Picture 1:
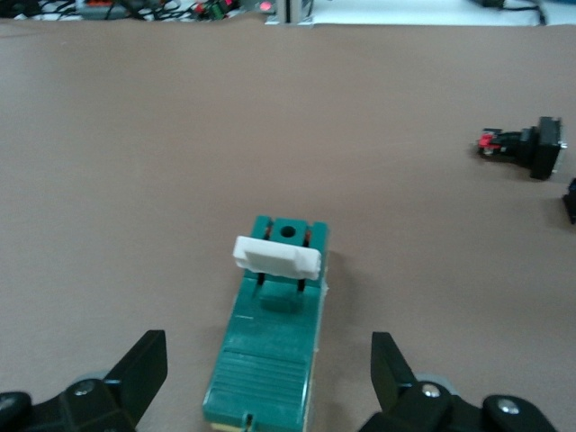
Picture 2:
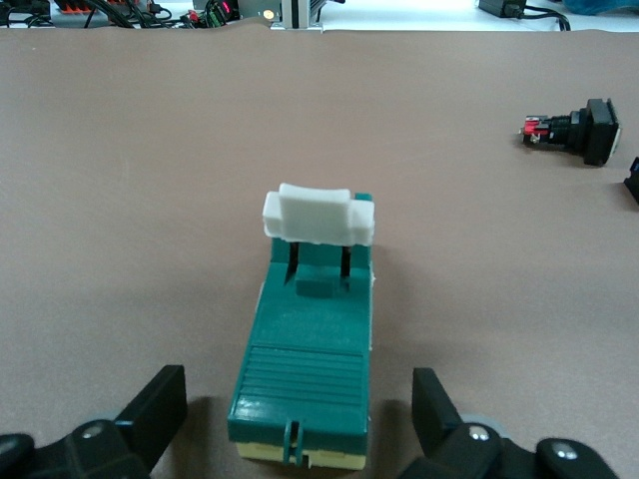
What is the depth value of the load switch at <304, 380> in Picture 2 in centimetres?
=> Approximately 12.7 cm.
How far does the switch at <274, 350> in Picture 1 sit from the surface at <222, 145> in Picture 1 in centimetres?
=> Approximately 22.9 cm.
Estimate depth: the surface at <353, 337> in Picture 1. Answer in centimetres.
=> Approximately 19.7 cm.
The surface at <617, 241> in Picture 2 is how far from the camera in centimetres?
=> Approximately 22.3 cm.
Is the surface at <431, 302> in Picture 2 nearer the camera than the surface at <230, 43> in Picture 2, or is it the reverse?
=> The surface at <431, 302> in Picture 2.
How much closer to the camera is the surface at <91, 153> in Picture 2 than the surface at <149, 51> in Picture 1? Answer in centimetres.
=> 21.8 cm.
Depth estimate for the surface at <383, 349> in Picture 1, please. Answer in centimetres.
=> Approximately 13.2 cm.
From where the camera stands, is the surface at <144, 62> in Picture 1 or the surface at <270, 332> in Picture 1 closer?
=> The surface at <270, 332> in Picture 1.
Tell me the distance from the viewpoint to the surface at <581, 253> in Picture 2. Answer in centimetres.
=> Approximately 21.6 cm.
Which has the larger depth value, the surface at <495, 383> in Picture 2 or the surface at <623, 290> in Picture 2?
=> The surface at <623, 290> in Picture 2.
